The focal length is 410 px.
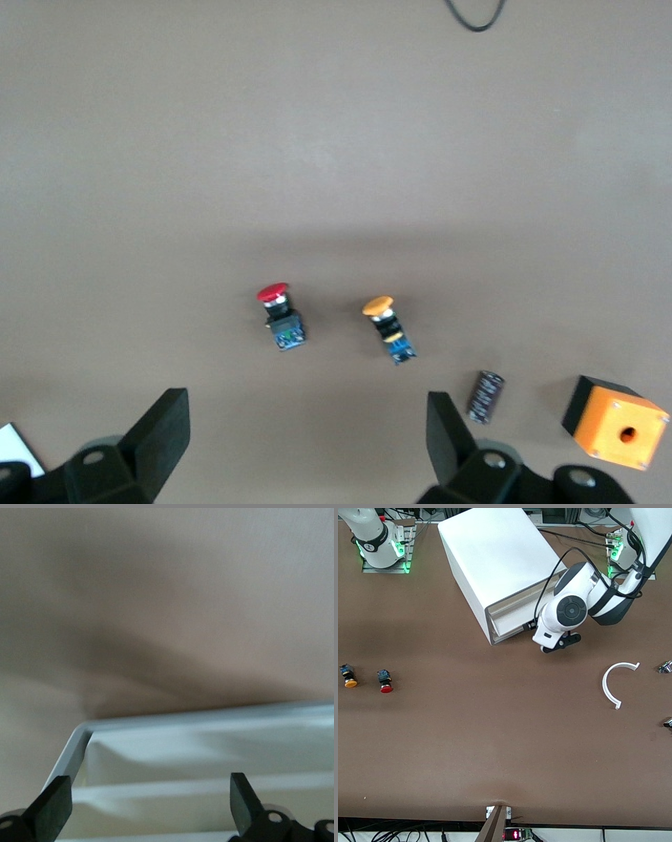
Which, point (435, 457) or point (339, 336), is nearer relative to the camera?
point (435, 457)

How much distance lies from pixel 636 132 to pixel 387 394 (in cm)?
44.0

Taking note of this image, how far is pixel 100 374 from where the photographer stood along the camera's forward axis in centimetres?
53.5

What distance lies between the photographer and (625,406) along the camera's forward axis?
1.540 ft

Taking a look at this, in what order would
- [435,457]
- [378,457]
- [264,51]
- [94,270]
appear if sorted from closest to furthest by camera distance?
1. [435,457]
2. [264,51]
3. [94,270]
4. [378,457]

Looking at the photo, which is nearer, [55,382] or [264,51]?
[264,51]

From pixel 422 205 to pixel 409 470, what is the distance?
0.360 m

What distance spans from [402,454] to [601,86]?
522 millimetres

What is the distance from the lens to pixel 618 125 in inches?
18.68

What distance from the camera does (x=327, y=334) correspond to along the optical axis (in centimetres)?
52.2

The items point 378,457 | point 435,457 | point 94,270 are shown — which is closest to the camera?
point 435,457

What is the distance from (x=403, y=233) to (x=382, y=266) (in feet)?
0.159

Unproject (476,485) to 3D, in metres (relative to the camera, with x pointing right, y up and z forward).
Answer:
(0.033, -0.055, 0.096)

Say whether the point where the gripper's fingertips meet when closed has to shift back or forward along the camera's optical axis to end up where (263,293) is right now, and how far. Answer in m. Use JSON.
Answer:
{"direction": "forward", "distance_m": 0.333}

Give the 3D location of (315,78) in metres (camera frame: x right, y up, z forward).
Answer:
(-0.027, 0.204, 0.470)

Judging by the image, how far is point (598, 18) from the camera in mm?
456

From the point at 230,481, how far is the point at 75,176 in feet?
1.479

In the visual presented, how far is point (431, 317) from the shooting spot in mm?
516

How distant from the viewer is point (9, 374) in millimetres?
536

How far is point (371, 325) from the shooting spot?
0.519 m

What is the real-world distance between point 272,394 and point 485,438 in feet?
0.959

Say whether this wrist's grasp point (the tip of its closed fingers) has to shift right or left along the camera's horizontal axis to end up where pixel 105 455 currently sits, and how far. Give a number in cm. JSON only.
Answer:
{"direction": "left", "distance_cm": 5.2}

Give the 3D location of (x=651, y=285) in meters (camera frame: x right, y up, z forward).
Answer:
(0.394, -0.040, 0.506)

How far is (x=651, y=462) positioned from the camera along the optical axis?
549 millimetres

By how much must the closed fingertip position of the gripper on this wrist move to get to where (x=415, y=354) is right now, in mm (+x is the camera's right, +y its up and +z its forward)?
(104, -63, 331)

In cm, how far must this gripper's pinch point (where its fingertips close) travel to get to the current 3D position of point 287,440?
43.4
